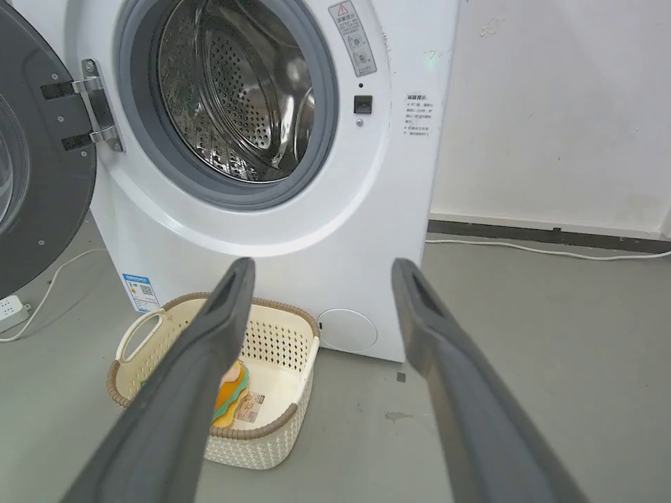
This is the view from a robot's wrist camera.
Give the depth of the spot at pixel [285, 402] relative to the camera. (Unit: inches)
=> 24.0 inches
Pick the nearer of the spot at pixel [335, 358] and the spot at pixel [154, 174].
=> The spot at pixel [154, 174]
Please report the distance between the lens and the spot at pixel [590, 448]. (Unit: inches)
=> 21.8 inches
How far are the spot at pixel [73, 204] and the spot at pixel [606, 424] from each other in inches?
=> 37.2 inches
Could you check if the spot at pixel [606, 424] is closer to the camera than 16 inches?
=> No
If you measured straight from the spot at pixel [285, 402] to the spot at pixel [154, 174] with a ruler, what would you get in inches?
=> 18.1 inches
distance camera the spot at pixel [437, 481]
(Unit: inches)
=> 20.3 inches
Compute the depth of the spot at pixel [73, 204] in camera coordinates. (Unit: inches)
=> 20.1 inches
